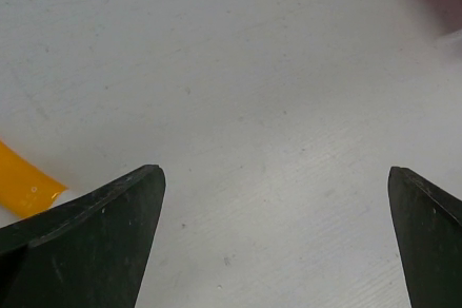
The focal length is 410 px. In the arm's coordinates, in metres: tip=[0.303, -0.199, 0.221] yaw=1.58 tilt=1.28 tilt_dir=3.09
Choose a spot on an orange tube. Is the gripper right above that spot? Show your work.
Orange tube: at (8, 174)
Where the gripper would land: (236, 245)
Offset right in the image ≈ -0.176 m
Offset up in the image ≈ 0.046 m
Image right, in the arm's axes = (cos(yaw), sin(yaw)) = (cos(1.58), sin(1.58)) = (-0.009, 1.000)
Image up, in the arm's axes = (-sin(yaw), cos(yaw)) = (-1.000, -0.009)
Move = offset right × image right + offset up × image up = -0.176 × (-0.009, 1.000) + 0.046 × (-1.000, -0.009) = (-0.044, -0.176) m
Goal = tip + move = (0.303, -0.199) + (-0.044, -0.176) = (0.259, -0.375) m
Distance to move = √((-0.044)² + (-0.176)²) = 0.181 m
Lined up (within 0.02 m)? 0.181 ≥ 0.02, so no
